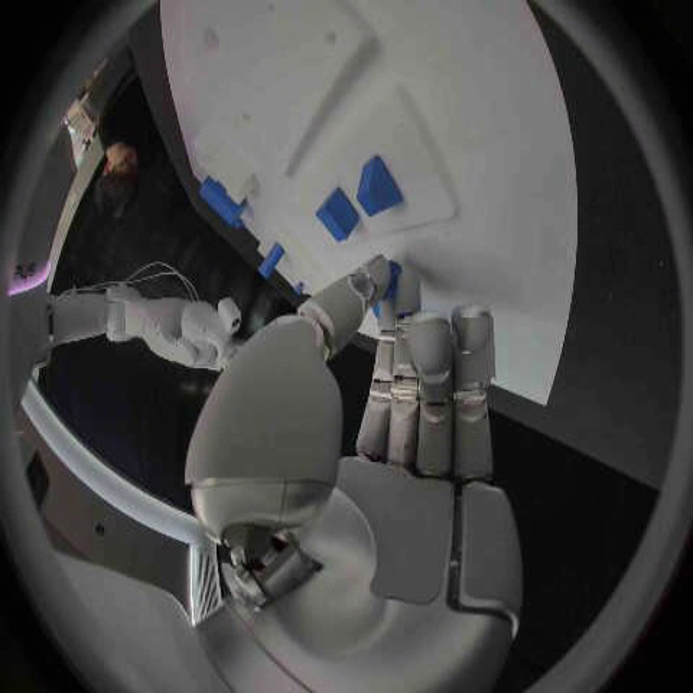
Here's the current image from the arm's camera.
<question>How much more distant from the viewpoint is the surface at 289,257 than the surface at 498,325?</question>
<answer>12.8cm</answer>
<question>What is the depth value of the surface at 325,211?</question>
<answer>10.0cm</answer>
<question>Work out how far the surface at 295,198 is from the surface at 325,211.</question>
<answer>6.6cm</answer>
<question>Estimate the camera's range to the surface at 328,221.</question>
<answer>10.5cm</answer>
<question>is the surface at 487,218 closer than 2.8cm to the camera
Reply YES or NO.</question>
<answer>NO</answer>
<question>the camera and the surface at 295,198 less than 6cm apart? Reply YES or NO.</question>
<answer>NO</answer>
